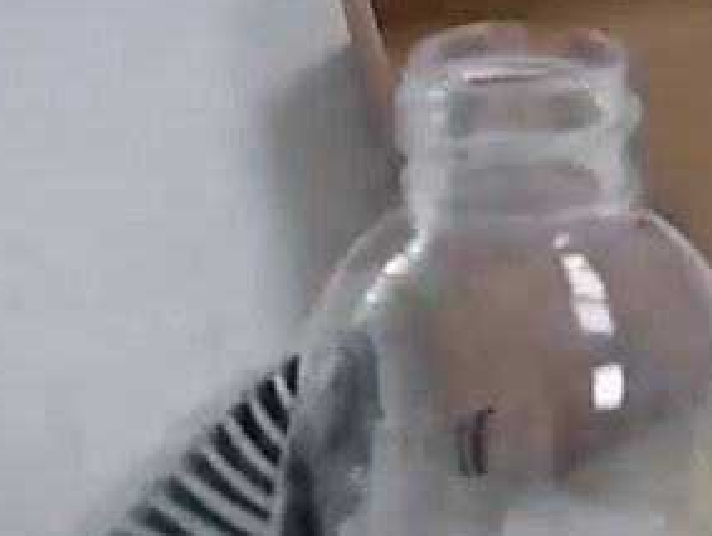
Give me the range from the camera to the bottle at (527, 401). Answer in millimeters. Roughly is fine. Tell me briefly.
Somewhere near 93 millimetres.
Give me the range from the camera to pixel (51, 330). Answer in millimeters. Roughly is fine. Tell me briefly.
Somewhere near 317 millimetres.
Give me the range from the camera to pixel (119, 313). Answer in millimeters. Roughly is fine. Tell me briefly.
Somewhere near 317 millimetres.
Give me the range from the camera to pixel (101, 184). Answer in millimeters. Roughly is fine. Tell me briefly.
Somewhere near 339 millimetres.
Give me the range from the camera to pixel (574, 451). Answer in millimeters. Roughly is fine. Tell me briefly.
Somewhere near 93 millimetres.
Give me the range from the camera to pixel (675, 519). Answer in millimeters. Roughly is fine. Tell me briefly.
Somewhere near 94 millimetres.
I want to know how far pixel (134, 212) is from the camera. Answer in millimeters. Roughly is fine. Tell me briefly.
Looks like 333 millimetres.
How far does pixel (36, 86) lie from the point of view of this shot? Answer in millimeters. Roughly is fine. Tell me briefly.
Depth: 360 millimetres.
